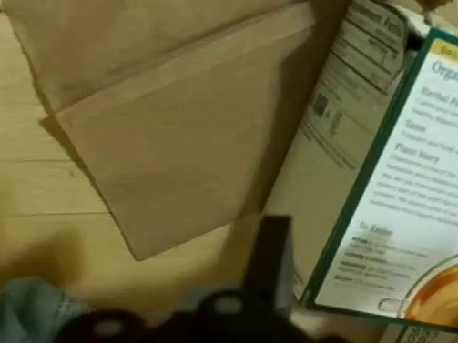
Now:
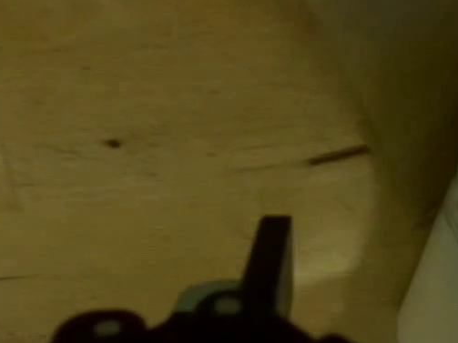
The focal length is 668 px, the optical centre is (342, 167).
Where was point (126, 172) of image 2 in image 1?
out of view
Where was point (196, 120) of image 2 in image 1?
out of view
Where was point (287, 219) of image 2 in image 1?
on the gripper
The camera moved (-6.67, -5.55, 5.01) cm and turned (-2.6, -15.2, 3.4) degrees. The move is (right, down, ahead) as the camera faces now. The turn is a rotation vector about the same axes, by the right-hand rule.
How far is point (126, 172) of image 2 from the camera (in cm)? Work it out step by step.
Match in image 1: out of view, so can't triangulate
Estimated depth ~ 19.7 cm
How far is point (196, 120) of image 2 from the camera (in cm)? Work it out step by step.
Match in image 1: out of view, so can't triangulate
Estimated depth ~ 19.3 cm
